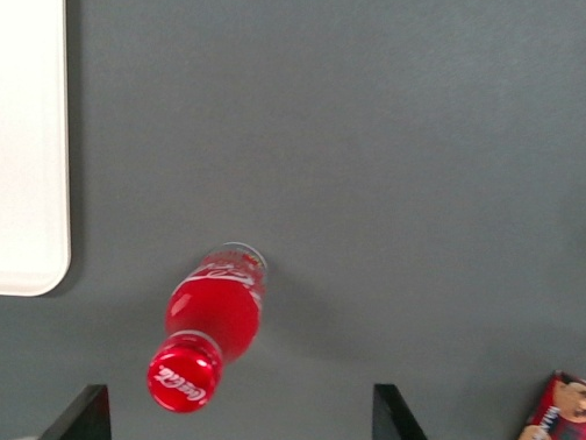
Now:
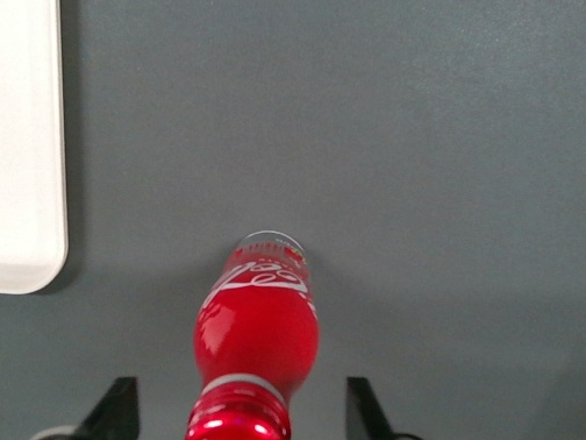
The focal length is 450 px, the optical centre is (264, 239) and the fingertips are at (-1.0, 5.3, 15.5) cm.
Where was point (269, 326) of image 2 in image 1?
[214, 307]
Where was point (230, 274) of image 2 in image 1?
[195, 271]
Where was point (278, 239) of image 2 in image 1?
[239, 248]
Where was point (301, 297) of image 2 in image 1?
[245, 287]
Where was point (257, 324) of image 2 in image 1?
[207, 303]
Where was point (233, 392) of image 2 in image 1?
[183, 338]
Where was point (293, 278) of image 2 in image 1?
[241, 274]
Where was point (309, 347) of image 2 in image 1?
[249, 325]
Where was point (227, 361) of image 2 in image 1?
[182, 323]
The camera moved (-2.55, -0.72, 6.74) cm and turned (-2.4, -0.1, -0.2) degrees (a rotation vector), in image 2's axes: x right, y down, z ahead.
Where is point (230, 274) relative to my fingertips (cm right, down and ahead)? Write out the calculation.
In image 1: (195, 271)
Lens distortion: small
Corrected for the turn = (195, 271) rotated by (2.4, 0.1, 0.2) degrees = (196, 252)
Parallax in x = 196 − 230 = -34 px
Pixels from centre = 196 − 264 = -68 px
Depth = (focal length × move right − pixels from centre × move ahead) ÷ parallax = (450 × (-2.55) − (-68) × 6.74) ÷ (-34) = (-1147.5 − (-458.32)) ÷ (-34) = -689.18 ÷ (-34) = 20.3 cm
Right of the camera = (x − centre x) × depth ÷ focal length = (230 − 264) × 20.3 ÷ 450 = -1.5 cm
Down from the camera = (y − centre y) × depth ÷ focal length = (274 − 239) × 20.3 ÷ 450 = 1.6 cm
From the fingertips = (right, down, depth) − fingertips = (-1.5, 1.6, 20.3) − (-1.0, 5.3, 15.5) = (-0.5, -3.7, 4.8) cm
Is that point where the fingertips would close? no
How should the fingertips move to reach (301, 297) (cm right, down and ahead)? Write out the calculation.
In image 1: (245, 287)
Lens distortion: small
Corrected for the turn = (245, 287) rotated by (2.4, 0.1, 0.2) degrees = (246, 268)
Parallax in x = 246 − 301 = -55 px
Pixels from centre = 246 − 264 = -18 px
Depth = (focal length × move right − pixels from centre × move ahead) ÷ parallax = (450 × (-2.55) − (-18) × 6.74) ÷ (-55) = (-1147.5 − (-121.32)) ÷ (-55) = -1026.18 ÷ (-55) = 18.7 cm
Right of the camera = (x − centre x) × depth ÷ focal length = (301 − 264) × 18.7 ÷ 450 = 1.5 cm
Down from the camera = (y − centre y) × depth ÷ focal length = (297 − 239) × 18.7 ÷ 450 = 2.4 cm
From the fingertips = (right, down, depth) − fingertips = (1.5, 2.4, 18.7) − (-1.0, 5.3, 15.5) = (2.5, -2.9, 3.2) cm
Is that point where the fingertips would close? no
